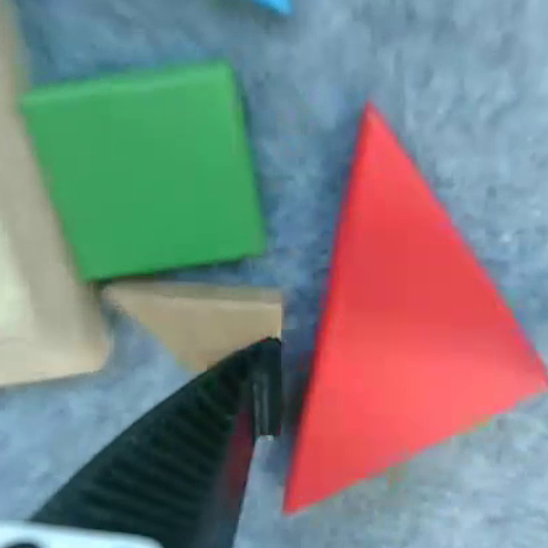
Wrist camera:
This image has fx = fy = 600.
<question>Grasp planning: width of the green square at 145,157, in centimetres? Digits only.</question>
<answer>3.7</answer>
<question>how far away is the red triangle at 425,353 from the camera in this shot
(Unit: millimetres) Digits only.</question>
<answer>119</answer>
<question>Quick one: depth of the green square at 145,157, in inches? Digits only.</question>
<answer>4.1</answer>
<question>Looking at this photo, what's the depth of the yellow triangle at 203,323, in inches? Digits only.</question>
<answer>4.9</answer>
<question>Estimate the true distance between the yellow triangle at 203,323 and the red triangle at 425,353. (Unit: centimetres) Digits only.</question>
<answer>4.6</answer>
